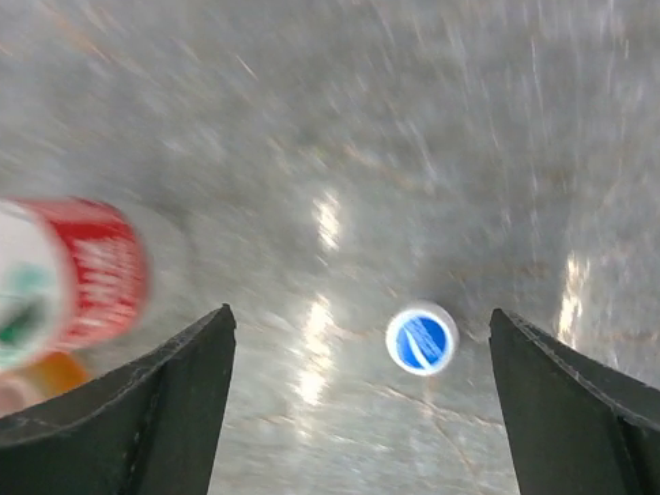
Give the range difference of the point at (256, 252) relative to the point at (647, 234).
5.9 cm
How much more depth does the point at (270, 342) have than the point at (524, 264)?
4.3 cm
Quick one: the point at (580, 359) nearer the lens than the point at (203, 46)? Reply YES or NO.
YES
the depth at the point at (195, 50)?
27.7 cm
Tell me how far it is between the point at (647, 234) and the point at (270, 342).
18.2 cm
